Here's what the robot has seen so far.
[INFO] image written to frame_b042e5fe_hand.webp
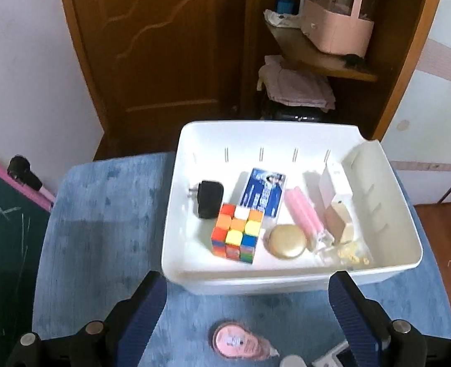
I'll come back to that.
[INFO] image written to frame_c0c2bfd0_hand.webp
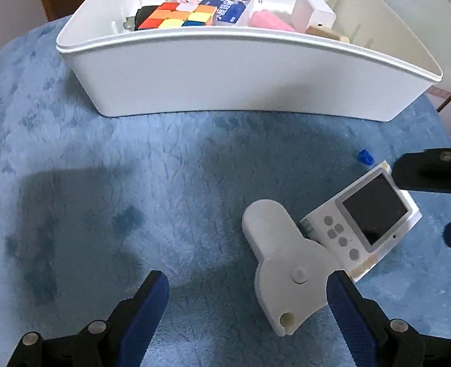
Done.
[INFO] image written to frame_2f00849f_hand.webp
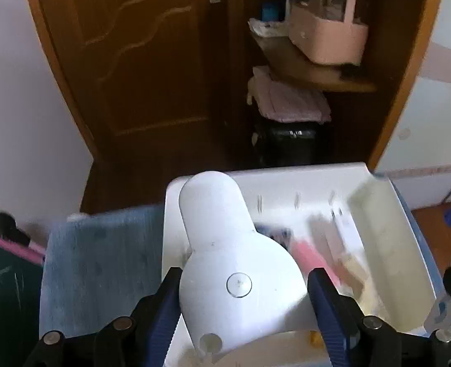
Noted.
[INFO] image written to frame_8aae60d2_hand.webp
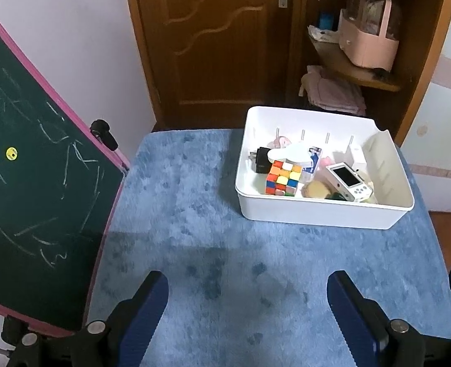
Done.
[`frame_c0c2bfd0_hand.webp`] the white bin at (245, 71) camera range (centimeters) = 16.0
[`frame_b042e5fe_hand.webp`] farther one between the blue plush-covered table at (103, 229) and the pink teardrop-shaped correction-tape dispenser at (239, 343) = blue plush-covered table
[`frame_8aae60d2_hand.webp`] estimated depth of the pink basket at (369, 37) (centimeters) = 66.9
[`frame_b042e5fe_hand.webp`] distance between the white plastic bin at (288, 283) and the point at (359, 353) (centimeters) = 17.9
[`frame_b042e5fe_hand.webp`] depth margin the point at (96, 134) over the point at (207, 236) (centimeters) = 95.2
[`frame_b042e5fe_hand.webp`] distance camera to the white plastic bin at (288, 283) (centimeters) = 24.0
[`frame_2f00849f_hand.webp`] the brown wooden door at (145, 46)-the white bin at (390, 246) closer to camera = white bin
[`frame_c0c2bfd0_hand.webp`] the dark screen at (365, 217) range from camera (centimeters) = 15.1
